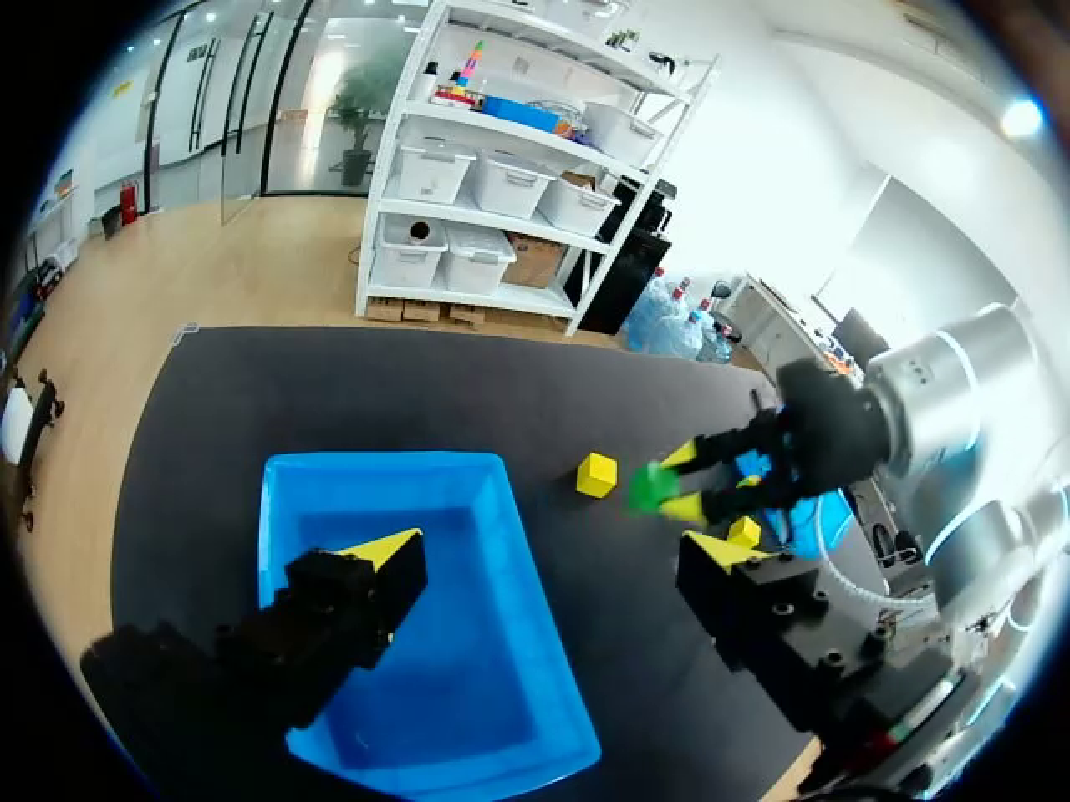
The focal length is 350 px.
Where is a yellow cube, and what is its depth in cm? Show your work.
Location: (596, 475)
Edges: (590, 496), (604, 455)
Size in pixels = sqrt((604 - 590)^2 + (496 - 455)^2) = 43 px
True size ≈ 4.4 cm
Distance = focal length * true size / size in pixels = 350 * 4.4 / 43 = 35.8 cm
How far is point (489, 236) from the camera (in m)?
1.49
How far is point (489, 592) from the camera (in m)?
0.24
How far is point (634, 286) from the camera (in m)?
1.82
